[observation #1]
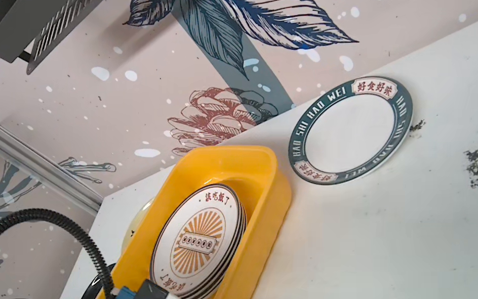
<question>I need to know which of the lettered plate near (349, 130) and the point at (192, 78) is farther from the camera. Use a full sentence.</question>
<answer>Depth comparison of the lettered plate near (349, 130) and the point at (192, 78): the farther is the point at (192, 78).</answer>
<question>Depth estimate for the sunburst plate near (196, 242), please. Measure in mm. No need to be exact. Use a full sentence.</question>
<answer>From the look of it, the sunburst plate near (196, 242) is 517 millimetres from the camera.</answer>
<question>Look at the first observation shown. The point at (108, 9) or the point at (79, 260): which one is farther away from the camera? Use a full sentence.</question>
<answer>Between the point at (79, 260) and the point at (108, 9), the one that lies farther from the camera is the point at (79, 260).</answer>
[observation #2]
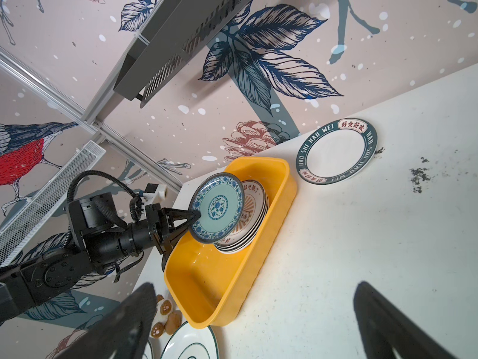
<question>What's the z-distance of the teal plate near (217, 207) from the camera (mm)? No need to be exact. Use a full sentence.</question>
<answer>The picture puts the teal plate near (217, 207) at a depth of 459 millimetres.</answer>
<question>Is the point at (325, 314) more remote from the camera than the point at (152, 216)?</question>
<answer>No.</answer>
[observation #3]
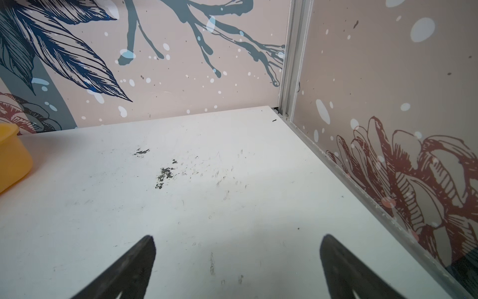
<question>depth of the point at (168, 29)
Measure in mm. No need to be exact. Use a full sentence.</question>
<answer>The point at (168, 29) sits 378 millimetres from the camera.</answer>
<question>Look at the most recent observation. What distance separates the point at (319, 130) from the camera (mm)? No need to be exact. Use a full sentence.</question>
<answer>Relative to the camera, the point at (319, 130) sits at a depth of 410 millimetres.</answer>
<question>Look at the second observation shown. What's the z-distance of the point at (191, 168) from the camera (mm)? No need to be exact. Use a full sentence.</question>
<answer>The depth of the point at (191, 168) is 874 millimetres.</answer>
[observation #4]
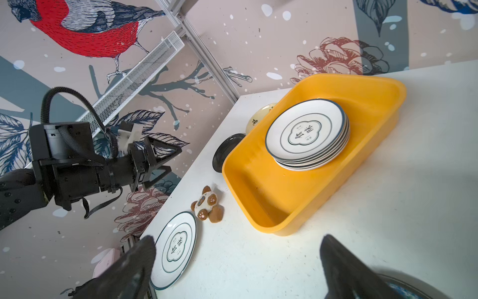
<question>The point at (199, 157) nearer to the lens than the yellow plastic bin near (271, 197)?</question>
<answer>No.</answer>
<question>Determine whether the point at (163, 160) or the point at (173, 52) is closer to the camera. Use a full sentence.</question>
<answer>The point at (163, 160) and the point at (173, 52) differ in depth, and the closer of them is the point at (163, 160).</answer>
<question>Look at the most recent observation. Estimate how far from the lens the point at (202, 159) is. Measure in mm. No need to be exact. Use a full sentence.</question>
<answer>From where the picture was taken, the point at (202, 159) is about 688 millimetres away.</answer>
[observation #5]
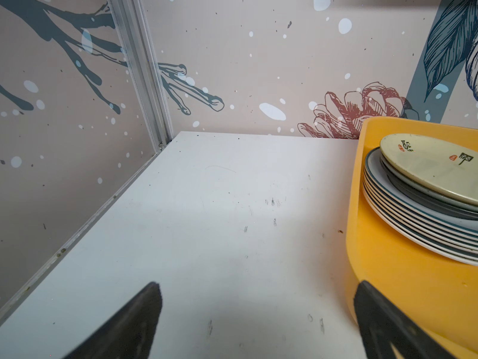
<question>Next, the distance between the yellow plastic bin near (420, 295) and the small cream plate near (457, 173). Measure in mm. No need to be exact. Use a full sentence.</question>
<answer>From the yellow plastic bin near (420, 295) to the small cream plate near (457, 173) it is 164 millimetres.</answer>
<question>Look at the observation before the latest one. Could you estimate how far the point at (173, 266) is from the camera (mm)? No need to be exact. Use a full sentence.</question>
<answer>The point at (173, 266) sits 432 millimetres from the camera.</answer>
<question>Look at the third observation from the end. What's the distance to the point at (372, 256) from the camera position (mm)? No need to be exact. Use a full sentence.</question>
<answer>From the look of it, the point at (372, 256) is 187 millimetres from the camera.</answer>
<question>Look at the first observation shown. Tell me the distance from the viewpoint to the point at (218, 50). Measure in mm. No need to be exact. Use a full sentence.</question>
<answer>Along the camera's viewing axis, the point at (218, 50) is 594 millimetres out.</answer>
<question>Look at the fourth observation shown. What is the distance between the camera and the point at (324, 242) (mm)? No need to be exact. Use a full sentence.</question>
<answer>The point at (324, 242) appears at a camera distance of 91 millimetres.</answer>
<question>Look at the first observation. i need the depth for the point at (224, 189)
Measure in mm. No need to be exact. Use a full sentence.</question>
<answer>The point at (224, 189) sits 540 millimetres from the camera.</answer>
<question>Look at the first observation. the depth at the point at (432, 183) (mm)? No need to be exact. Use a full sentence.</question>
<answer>The picture puts the point at (432, 183) at a depth of 372 millimetres.</answer>
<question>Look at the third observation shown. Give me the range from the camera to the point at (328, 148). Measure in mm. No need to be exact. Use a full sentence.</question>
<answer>Looking through the camera, the point at (328, 148) is about 385 millimetres away.</answer>
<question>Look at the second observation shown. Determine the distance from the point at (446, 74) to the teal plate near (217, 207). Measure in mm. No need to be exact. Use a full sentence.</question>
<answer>distance from the point at (446, 74) to the teal plate near (217, 207) is roughly 550 millimetres</answer>
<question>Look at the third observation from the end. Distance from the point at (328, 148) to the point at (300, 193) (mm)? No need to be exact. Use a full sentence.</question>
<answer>distance from the point at (300, 193) to the point at (328, 148) is roughly 183 millimetres</answer>
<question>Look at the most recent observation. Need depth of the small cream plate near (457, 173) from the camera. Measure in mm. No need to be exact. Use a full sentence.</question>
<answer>From the lens, the small cream plate near (457, 173) is about 235 millimetres away.</answer>
